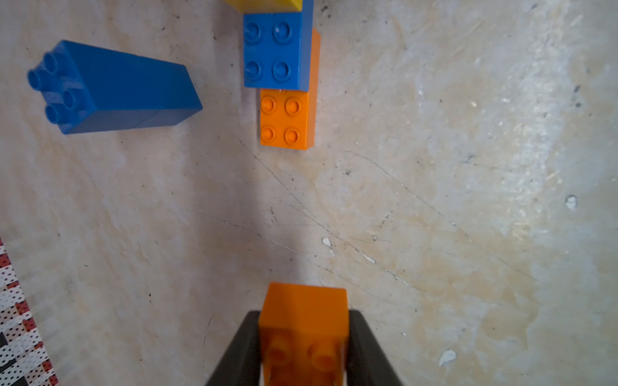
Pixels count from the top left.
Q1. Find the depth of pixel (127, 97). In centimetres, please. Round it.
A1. 13 cm.

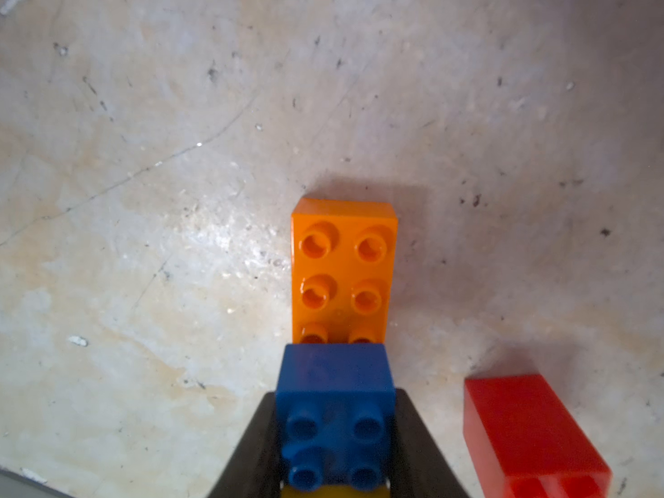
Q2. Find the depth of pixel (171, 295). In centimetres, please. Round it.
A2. 12 cm.

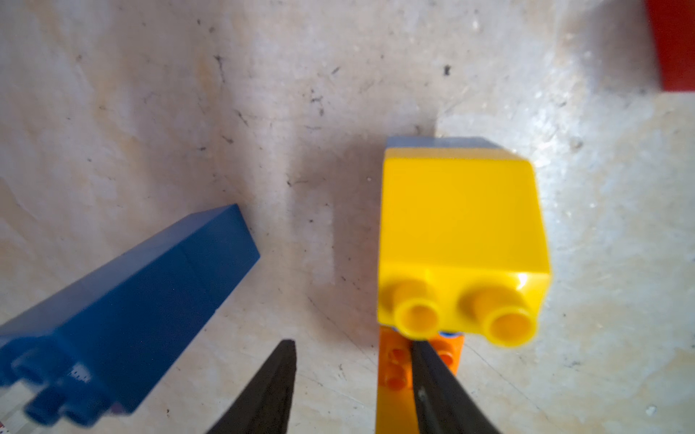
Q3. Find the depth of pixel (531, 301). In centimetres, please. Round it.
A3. 5 cm.

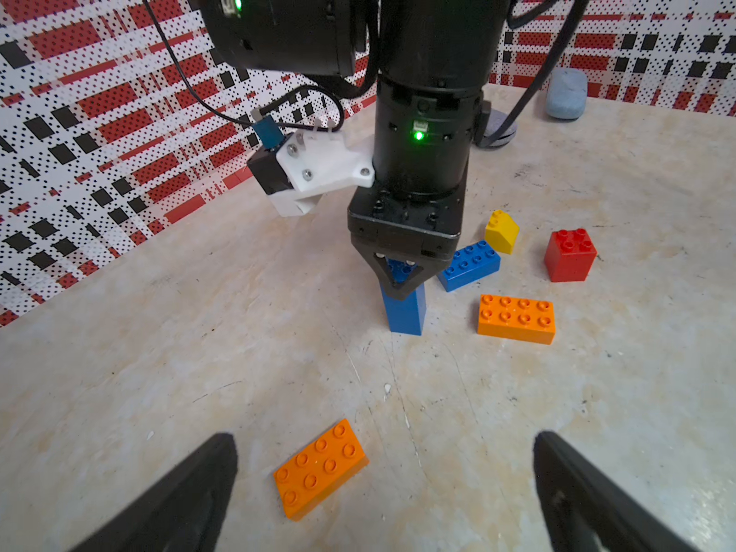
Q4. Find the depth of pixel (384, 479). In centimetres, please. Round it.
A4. 23 cm.

